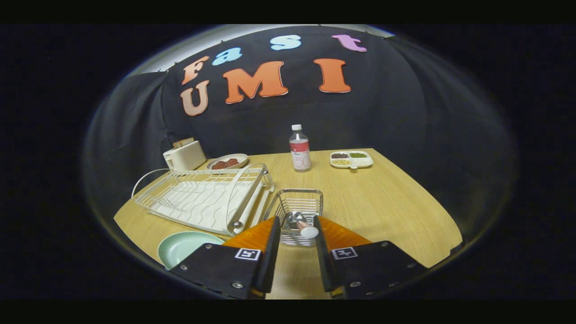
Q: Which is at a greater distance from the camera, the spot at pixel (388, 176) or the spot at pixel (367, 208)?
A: spot at pixel (388, 176)
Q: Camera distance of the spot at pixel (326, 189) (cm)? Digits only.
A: 37.2
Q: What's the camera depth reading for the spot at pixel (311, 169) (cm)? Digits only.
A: 48.6
